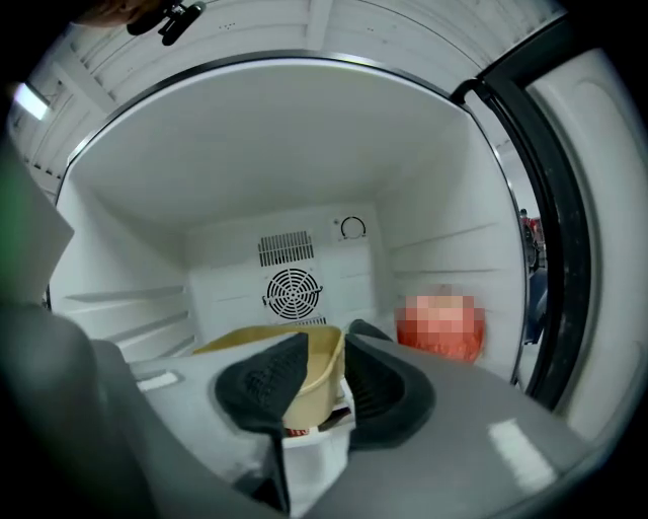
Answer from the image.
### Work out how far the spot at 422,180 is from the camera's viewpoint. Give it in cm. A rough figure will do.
16cm.

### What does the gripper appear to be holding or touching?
It appears to have a yellow bin between its black fingers, though it's unclear whether it is gripping it firmly.

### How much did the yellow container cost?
Can't tell from the photo.

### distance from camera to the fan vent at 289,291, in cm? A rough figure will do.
24cm.

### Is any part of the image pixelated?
Yes, a patch on the right side of the image is pixelated.

